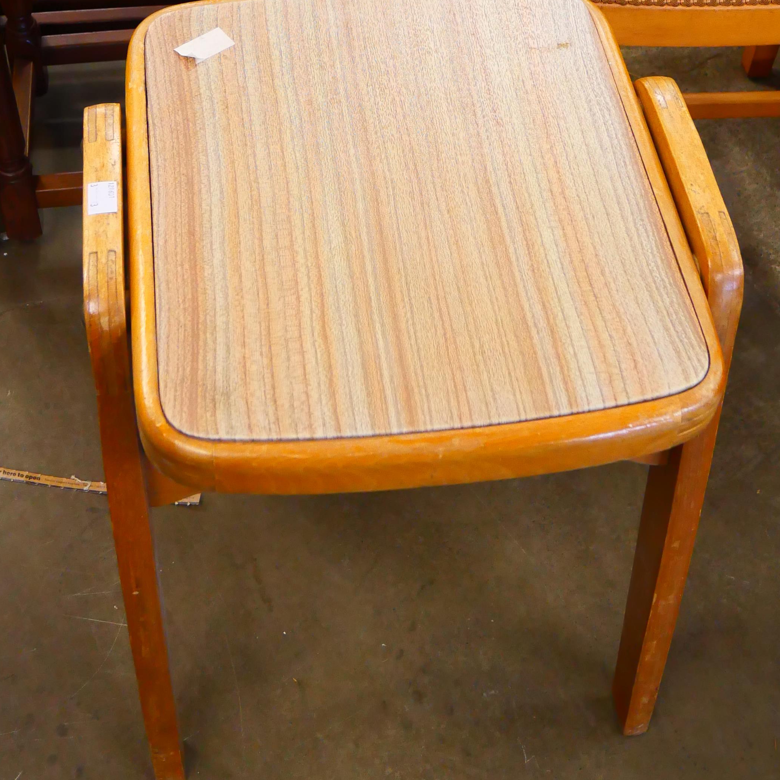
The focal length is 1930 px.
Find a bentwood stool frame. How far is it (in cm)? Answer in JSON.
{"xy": [404, 455], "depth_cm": 121.1}
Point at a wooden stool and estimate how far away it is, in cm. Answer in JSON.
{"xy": [404, 273], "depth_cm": 130.2}
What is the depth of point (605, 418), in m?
1.229
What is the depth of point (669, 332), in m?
1.274
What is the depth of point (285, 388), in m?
1.232
